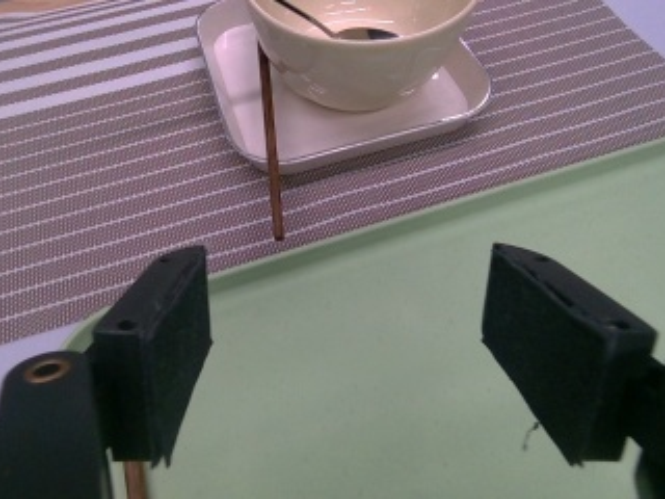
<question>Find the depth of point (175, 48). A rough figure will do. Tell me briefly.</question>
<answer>Point (175, 48) has a depth from the camera of 12 inches.</answer>
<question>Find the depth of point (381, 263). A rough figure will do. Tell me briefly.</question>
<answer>Point (381, 263) has a depth from the camera of 9 inches.</answer>
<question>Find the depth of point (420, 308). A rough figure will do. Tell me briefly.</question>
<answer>Point (420, 308) has a depth from the camera of 8 inches.</answer>
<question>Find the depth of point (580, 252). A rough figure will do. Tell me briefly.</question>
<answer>Point (580, 252) has a depth from the camera of 9 inches.</answer>
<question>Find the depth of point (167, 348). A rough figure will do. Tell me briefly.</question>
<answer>Point (167, 348) has a depth from the camera of 3 inches.</answer>
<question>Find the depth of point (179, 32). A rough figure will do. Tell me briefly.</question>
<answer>Point (179, 32) has a depth from the camera of 12 inches.</answer>
